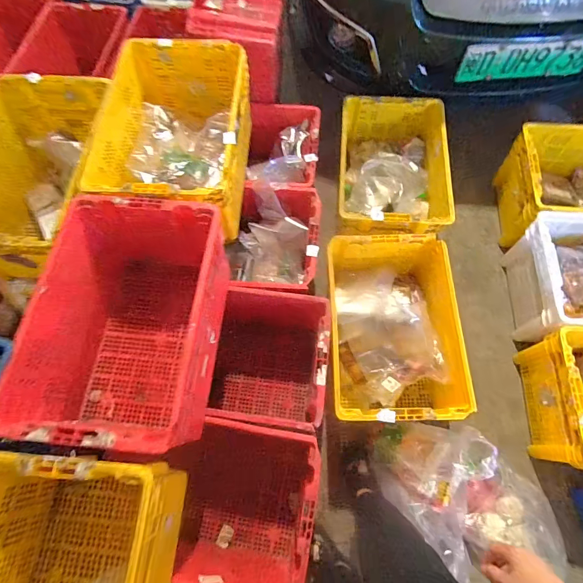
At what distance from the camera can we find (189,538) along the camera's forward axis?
110.2 centimetres

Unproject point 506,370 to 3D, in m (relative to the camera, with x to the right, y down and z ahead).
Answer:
(0.799, 0.292, 1.330)

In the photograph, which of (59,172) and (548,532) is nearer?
(548,532)

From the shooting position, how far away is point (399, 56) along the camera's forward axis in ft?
4.435

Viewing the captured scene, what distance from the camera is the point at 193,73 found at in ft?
3.954

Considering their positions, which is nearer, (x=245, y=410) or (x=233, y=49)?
(x=233, y=49)

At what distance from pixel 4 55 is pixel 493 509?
9.280ft

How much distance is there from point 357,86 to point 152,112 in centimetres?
80.8

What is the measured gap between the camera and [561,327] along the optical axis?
106.0 centimetres

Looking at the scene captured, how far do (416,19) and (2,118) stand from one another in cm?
137.2

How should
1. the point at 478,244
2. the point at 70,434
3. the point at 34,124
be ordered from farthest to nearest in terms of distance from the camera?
the point at 478,244 → the point at 34,124 → the point at 70,434

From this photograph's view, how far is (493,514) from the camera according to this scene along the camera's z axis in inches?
42.92

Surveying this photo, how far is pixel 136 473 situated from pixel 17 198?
1.059 m

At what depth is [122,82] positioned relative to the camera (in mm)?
1161

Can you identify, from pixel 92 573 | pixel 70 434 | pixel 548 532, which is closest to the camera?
pixel 70 434

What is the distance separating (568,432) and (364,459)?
1.967 feet

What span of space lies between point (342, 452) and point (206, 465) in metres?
0.478

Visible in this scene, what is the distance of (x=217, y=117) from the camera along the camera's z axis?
1.229m

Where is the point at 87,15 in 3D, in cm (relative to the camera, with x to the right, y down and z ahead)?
(-94.4, -128.0, 165.9)

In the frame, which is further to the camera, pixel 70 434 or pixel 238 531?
pixel 238 531

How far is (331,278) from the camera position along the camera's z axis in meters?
1.174

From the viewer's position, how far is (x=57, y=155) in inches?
46.84

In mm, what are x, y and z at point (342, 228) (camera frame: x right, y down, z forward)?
(193, -237, 1340)
